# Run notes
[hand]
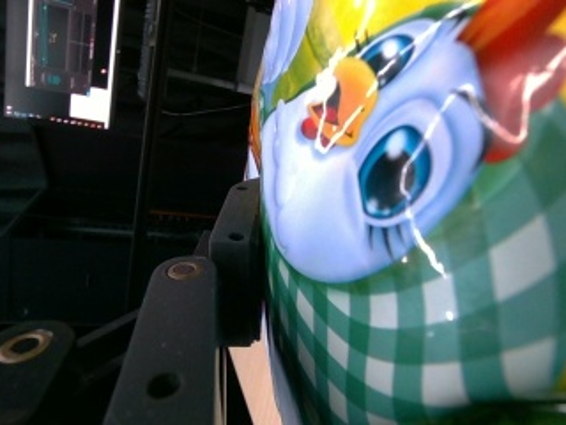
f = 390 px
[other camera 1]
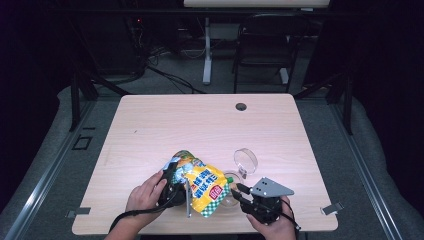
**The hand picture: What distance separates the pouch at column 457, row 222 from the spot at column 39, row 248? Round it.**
The 3D distance between the pouch at column 457, row 222 and the spot at column 39, row 248 comes to 1.7 m.

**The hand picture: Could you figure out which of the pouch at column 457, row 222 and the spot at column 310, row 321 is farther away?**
Measured from the camera, the farther of the pouch at column 457, row 222 and the spot at column 310, row 321 is the spot at column 310, row 321.

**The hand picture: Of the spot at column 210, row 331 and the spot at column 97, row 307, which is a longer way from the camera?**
Given the spot at column 210, row 331 and the spot at column 97, row 307, the farther one from the lens is the spot at column 97, row 307.

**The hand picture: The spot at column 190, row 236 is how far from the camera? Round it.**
The camera sees the spot at column 190, row 236 at a depth of 2.2 m.

